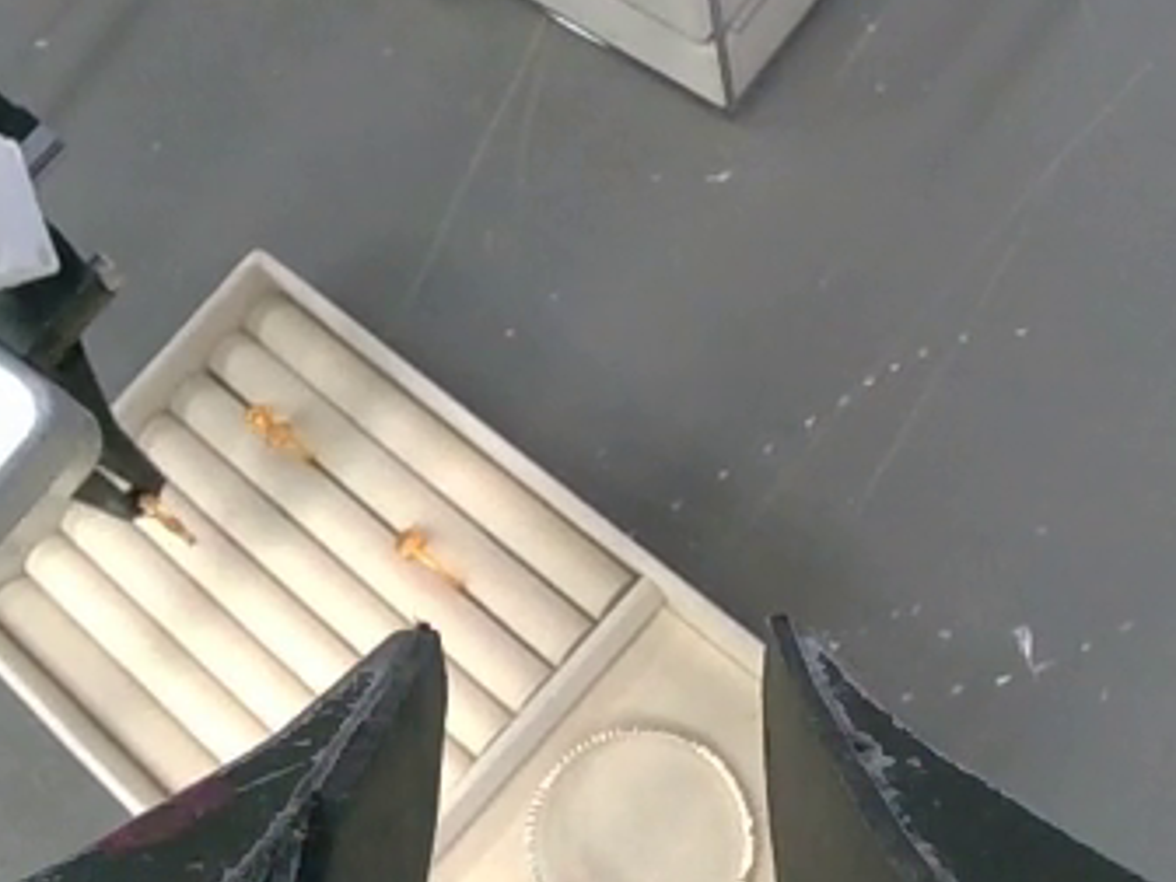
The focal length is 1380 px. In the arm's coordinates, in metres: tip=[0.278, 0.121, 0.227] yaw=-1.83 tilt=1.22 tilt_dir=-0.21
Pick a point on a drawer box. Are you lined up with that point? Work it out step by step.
Drawer box: pixel (344, 505)
Going straight down, the gripper lands at: (723, 831)
Error right in the picture ≈ -0.102 m
Error up in the picture ≈ 0.087 m
Picture right, in the arm's axes = (cos(yaw), sin(yaw)) = (cos(-1.83), sin(-1.83)) = (-0.256, -0.967)
Picture up, in the arm's axes = (-sin(yaw), cos(yaw)) = (0.967, -0.256)
Move = error right × picture right + error up × picture up = -0.102 × (-0.256, -0.967) + 0.087 × (0.967, -0.256) = (0.110, 0.076) m
Goal = tip + move = (0.278, 0.121) + (0.110, 0.076) = (0.388, 0.197) m
Distance to move = √(0.110² + 0.076²) = 0.134 m
Lined up (within 0.02 m)? 0.134 ≥ 0.02, so no
